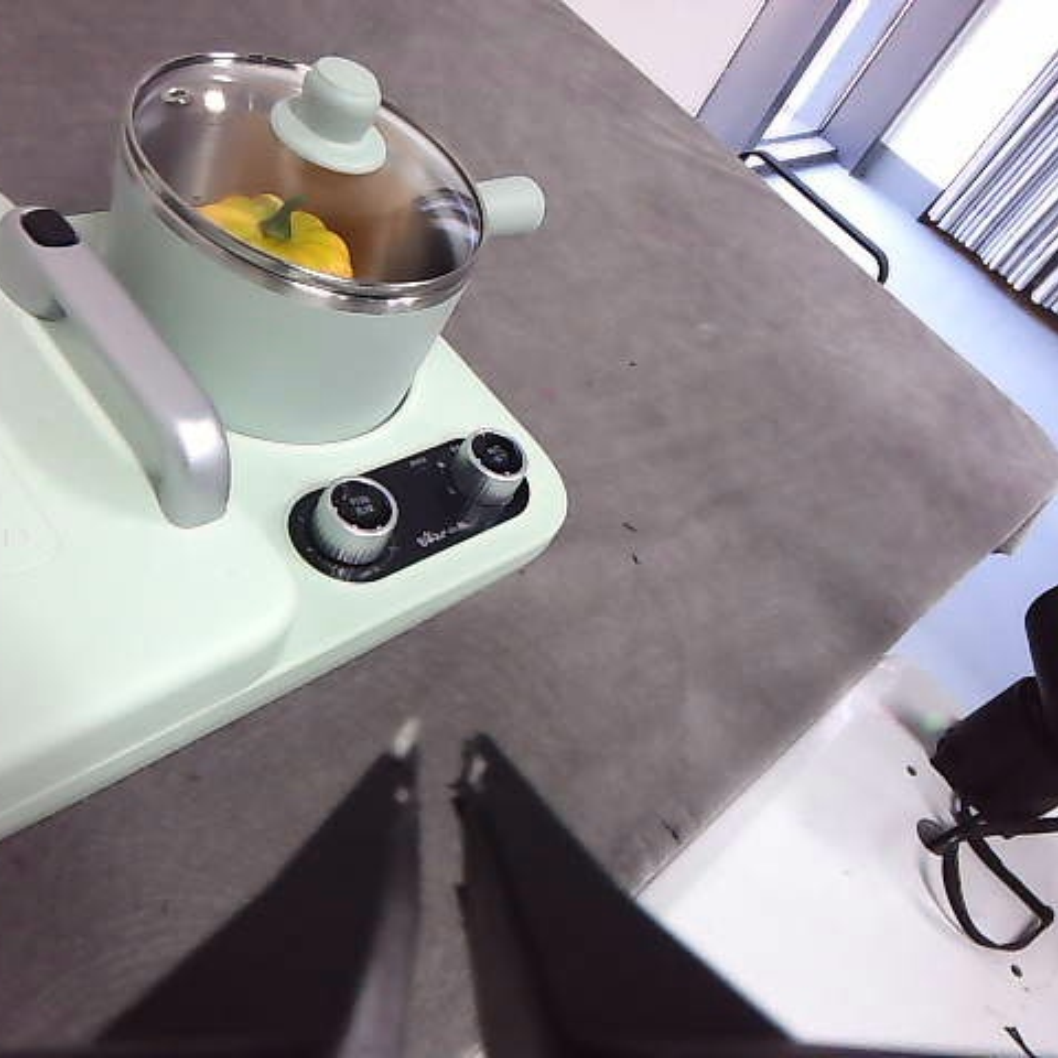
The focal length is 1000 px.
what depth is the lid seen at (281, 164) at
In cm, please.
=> Roughly 41.1 cm
